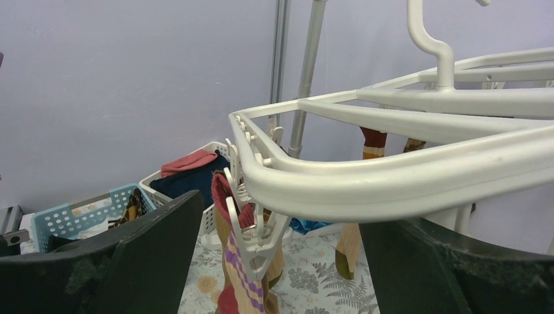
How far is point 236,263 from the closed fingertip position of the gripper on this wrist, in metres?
0.14

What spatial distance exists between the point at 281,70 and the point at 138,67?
40.2 centimetres

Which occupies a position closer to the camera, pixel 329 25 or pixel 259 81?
pixel 329 25

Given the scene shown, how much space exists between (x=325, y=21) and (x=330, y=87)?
0.521 feet

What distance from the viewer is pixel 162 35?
69.0cm

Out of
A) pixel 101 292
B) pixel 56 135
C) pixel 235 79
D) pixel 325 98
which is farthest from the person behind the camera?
pixel 235 79

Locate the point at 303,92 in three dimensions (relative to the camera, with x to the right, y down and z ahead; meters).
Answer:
(0.041, -0.117, 0.488)

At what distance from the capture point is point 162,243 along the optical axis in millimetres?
101

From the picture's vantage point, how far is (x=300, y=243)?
68.2 centimetres

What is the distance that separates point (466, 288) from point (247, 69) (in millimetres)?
850

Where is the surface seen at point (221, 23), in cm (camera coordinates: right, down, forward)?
(-15.5, -36.2, 74.4)

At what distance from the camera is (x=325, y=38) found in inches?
27.42

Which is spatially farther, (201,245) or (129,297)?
(201,245)

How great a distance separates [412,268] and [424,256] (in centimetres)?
1.0

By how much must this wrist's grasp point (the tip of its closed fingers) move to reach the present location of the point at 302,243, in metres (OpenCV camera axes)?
(0.057, 0.183, 0.533)

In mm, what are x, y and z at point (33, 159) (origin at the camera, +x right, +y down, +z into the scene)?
(-597, -2, 678)

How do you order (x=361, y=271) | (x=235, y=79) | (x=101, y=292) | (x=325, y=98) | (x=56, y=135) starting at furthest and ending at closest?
(x=235, y=79)
(x=56, y=135)
(x=361, y=271)
(x=325, y=98)
(x=101, y=292)

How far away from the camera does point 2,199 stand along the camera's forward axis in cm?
68.5

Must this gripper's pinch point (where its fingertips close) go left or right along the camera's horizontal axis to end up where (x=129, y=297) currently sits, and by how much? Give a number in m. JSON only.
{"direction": "left", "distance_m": 0.042}

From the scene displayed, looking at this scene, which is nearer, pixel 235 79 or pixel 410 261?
pixel 410 261

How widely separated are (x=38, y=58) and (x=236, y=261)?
65.5 centimetres

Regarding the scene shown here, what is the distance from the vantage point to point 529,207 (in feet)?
1.30

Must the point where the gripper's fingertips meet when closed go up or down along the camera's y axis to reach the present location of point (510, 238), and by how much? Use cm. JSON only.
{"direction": "down", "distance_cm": 10.2}

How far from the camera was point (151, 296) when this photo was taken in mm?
92

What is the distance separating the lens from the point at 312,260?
642mm

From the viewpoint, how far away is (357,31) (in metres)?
0.62

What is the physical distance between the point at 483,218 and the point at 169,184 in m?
0.67
